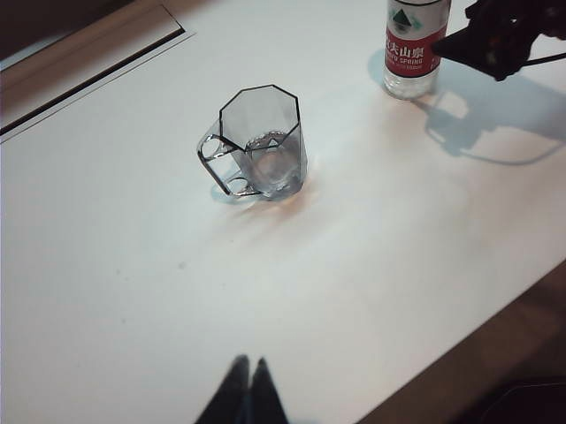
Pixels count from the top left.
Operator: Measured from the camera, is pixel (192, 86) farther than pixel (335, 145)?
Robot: Yes
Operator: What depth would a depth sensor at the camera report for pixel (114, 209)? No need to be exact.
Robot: 19 in
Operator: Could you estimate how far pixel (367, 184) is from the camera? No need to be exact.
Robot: 17 in
